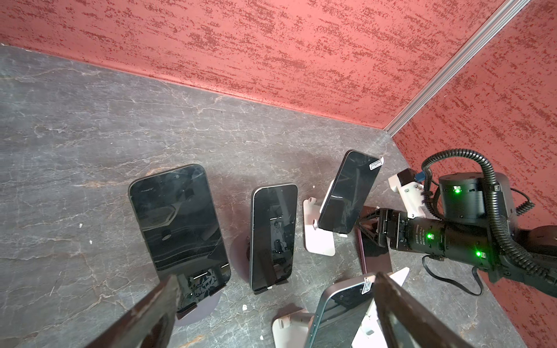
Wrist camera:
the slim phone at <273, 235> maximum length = 150 millimetres
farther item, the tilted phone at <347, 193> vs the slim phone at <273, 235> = the tilted phone
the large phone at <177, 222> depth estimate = 203 millimetres
